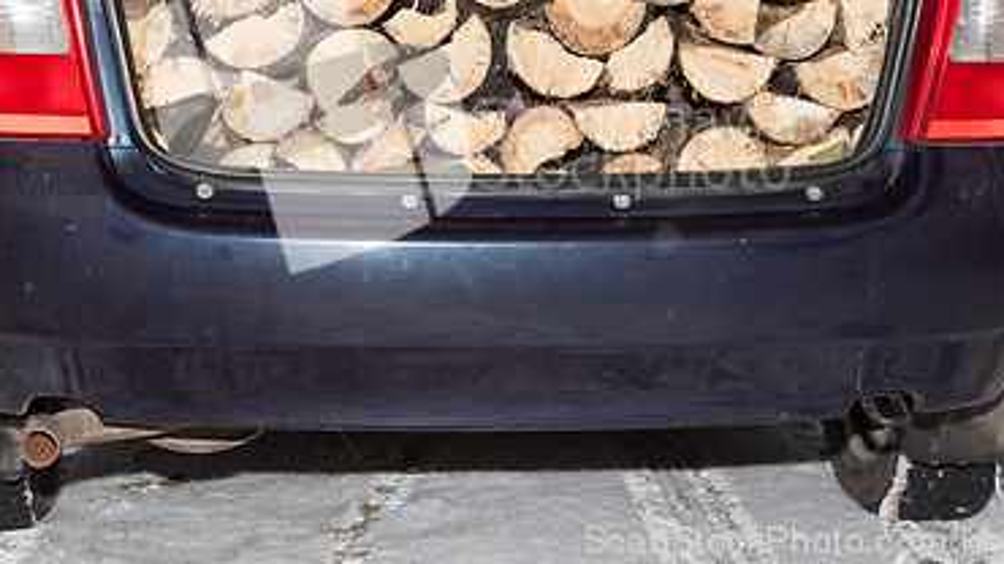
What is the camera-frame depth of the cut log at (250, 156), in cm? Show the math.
Edge pixels: (220, 159), (274, 159)
Physical span across the view ≈ 10.1 cm
Span in the image = 274 − 220 = 54 px
Focal length ≈ 1450 px
Depth = focal length × physical span / span in the image = 1450 × 10.1 / 54 = 271.2 cm
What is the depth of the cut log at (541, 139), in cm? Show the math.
Edge pixels: (500, 160), (573, 120)
Physical span across the view ≈ 16.4 cm
Span in the image = √((573 − 500)² + (160 − 120)²) = 83 px
Depth = focal length × physical span / span in the image = 1450 × 16.4 / 83 = 286.5 cm
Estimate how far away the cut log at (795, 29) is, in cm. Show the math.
Edge pixels: (754, 43), (836, 23)
Physical span across the view ≈ 17.1 cm
Span in the image = √((836 − 754)² + (43 − 23)²) = 84 px
Depth = focal length × physical span / span in the image = 1450 × 17.1 / 84 = 295.2 cm
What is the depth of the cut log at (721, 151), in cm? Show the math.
Edge pixels: (676, 159), (766, 159)
Physical span across the view ≈ 17.5 cm
Span in the image = 766 − 676 = 90 px
Depth = focal length × physical span / span in the image = 1450 × 17.5 / 90 = 281.9 cm
